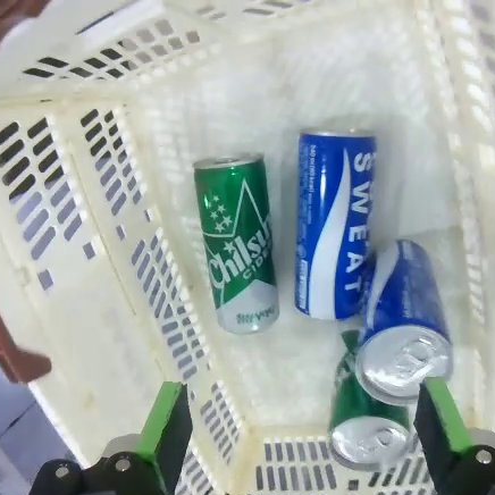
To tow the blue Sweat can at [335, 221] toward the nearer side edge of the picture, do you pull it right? Yes
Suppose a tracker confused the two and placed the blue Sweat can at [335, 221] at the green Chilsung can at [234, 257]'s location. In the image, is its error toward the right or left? Left
